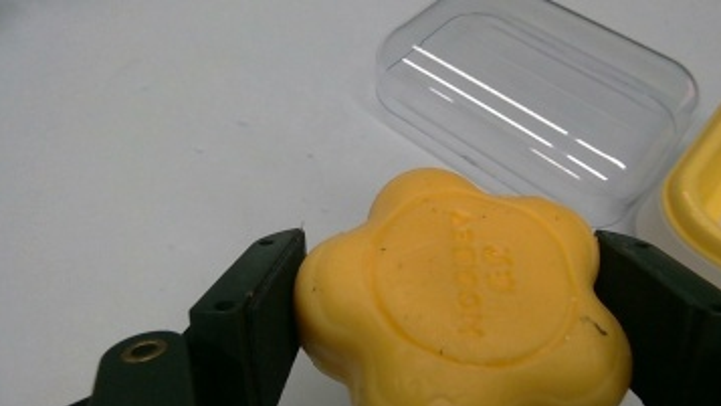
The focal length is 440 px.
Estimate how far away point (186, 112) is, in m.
0.197
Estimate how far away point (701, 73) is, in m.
0.228
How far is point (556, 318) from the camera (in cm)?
6.6
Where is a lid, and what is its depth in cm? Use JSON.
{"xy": [544, 106], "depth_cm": 21.0}
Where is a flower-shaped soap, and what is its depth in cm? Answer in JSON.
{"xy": [459, 326], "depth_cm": 6.5}
